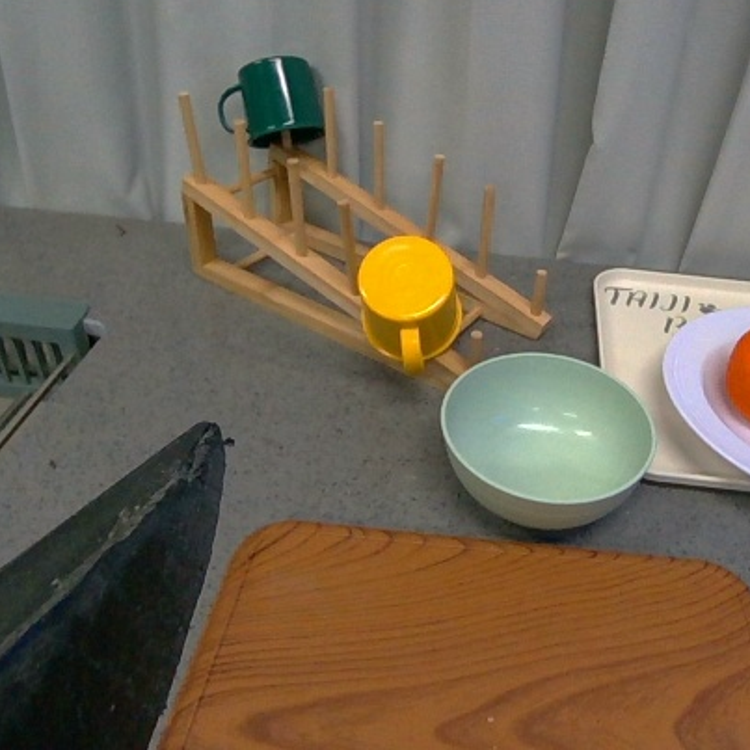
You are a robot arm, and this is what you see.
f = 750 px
Estimate how much forward motion is left before the fingertips draw even with the yellow mug.
=> around 382 mm
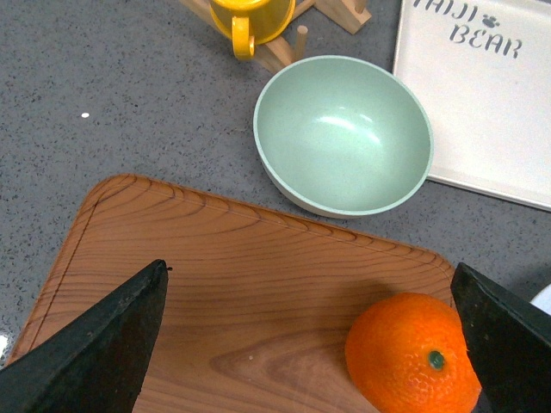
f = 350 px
Estimate how much forward motion is left before the fingertips draw even with the wooden drying rack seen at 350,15.
=> around 325 mm
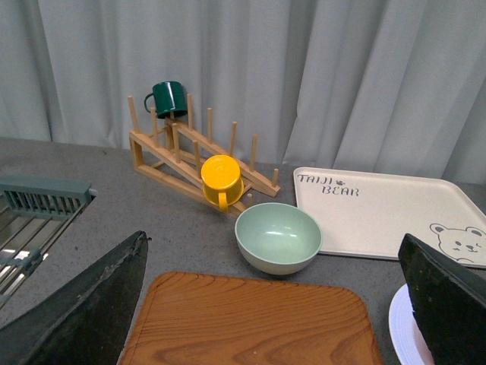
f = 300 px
Estimate how much forward motion is left before the fingertips draw even with the yellow mug.
=> around 380 mm
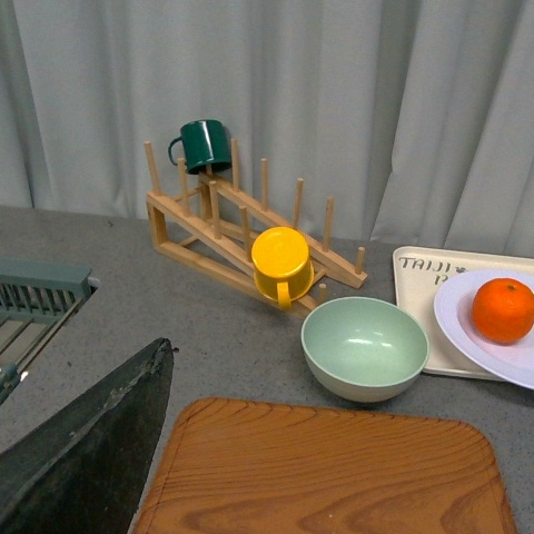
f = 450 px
Estimate how much forward motion is left before the fingertips draw even with the wooden board seen at 249,467.
=> around 173 mm
